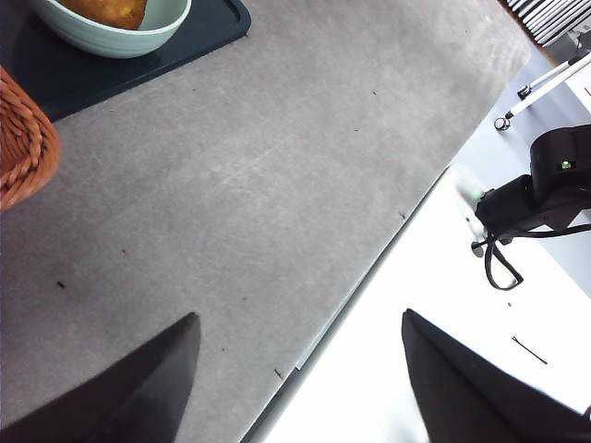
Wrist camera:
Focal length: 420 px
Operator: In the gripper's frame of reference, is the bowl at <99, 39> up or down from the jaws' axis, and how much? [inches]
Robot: 3.5in up.
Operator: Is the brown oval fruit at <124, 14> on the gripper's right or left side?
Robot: Left.
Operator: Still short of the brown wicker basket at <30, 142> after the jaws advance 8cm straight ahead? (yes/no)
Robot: Yes.
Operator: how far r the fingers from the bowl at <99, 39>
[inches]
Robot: Approximately 10.9in.
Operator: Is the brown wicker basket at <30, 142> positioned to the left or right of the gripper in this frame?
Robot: Left.
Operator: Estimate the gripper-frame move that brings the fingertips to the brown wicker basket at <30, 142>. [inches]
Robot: 5.8in left, then 1.2in up, then 4.8in forward.
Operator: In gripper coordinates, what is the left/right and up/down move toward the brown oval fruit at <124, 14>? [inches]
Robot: 5.2in left, then 4.2in up.
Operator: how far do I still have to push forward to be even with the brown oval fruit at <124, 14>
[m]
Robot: Approximately 0.240m.
